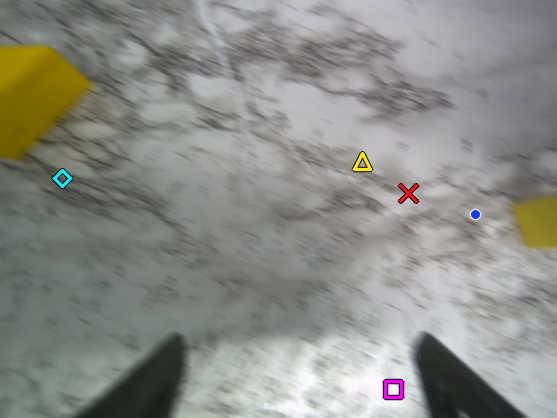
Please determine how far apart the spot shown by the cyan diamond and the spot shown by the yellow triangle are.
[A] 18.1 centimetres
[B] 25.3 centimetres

A

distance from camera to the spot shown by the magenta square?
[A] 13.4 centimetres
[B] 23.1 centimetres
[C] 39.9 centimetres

A

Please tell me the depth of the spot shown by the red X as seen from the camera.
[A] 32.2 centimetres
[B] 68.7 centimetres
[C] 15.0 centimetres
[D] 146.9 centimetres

C

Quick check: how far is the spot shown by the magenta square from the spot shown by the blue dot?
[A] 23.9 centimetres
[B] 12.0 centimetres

B

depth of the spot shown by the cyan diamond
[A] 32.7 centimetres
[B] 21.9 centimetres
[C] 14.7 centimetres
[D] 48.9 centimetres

C

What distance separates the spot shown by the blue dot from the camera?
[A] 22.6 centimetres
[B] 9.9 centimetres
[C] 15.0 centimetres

C

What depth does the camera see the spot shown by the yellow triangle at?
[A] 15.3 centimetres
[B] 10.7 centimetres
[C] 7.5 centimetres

A

